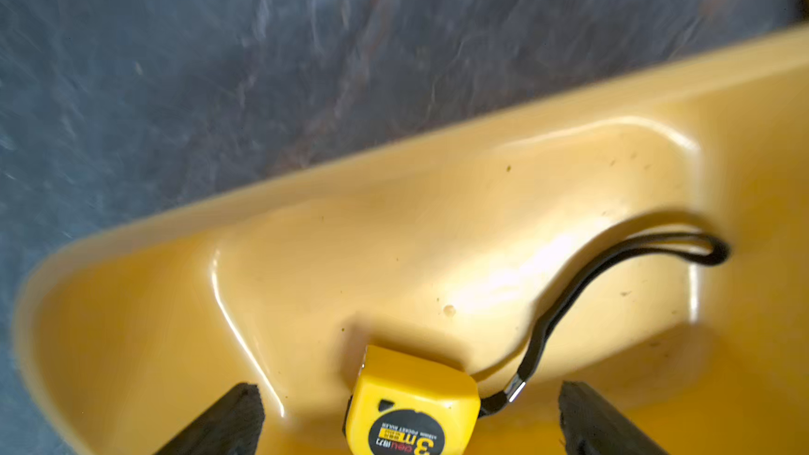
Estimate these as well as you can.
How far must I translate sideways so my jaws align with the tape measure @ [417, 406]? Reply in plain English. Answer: That's 0.007 meters to the right.
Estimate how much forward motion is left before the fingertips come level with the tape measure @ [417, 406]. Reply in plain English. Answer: The tape measure @ [417, 406] is 0.029 meters ahead.
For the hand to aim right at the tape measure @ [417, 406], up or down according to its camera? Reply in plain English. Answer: That's a move down.
